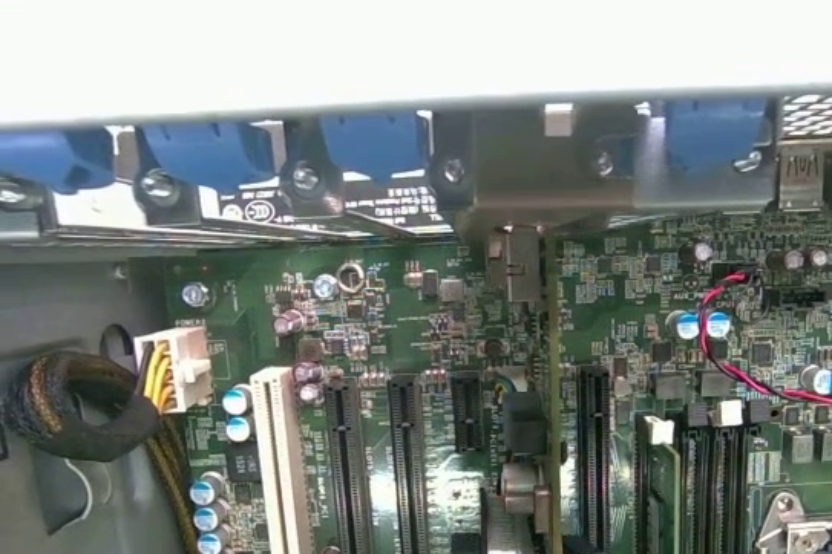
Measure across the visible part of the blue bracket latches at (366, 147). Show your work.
Physical size ≈ 1.1 cm
Endpoints: (328, 150), (423, 144)
Size in the image = √((423 − 328)² + (150 − 144)²) = 95 px
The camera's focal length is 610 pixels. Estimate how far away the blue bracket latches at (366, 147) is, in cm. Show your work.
Depth = focal length × physical size ÷ size in the image = 610 × 1.1 ÷ 95 = 7.1 cm
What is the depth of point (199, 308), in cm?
19.3
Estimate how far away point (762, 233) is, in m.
0.193
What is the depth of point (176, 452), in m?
0.196
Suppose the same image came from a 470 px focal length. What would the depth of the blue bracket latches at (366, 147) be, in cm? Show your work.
Depth = focal length × physical size ÷ size in the image = 470 × 1.1 ÷ 95 = 5.4 cm
